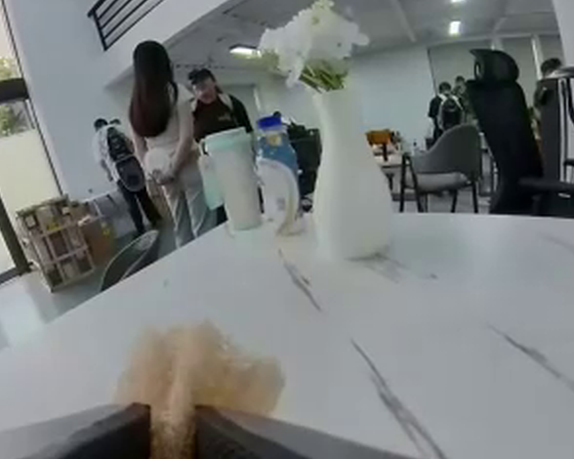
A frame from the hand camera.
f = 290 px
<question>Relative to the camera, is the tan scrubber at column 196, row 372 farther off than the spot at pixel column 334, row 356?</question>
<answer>nope</answer>
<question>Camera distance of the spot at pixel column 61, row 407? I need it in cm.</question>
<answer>around 17.1 centimetres</answer>
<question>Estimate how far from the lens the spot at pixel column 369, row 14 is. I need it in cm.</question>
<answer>around 418.7 centimetres</answer>
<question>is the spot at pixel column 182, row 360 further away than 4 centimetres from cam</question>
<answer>yep</answer>
